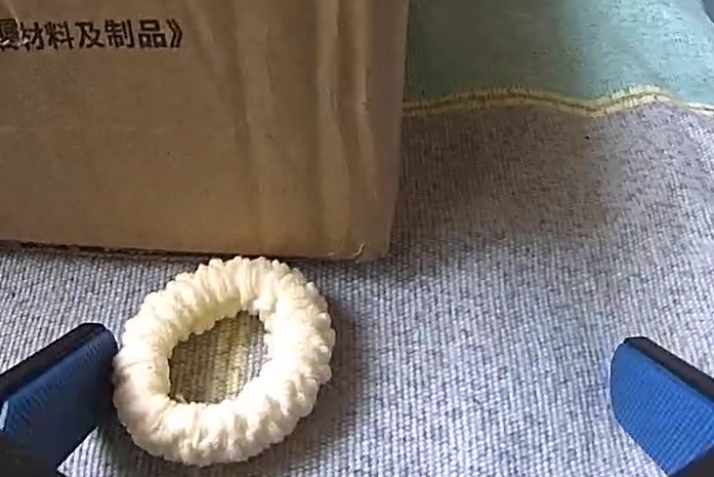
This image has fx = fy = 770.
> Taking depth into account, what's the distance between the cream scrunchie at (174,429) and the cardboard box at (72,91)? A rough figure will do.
6 centimeters
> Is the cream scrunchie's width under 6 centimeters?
Yes
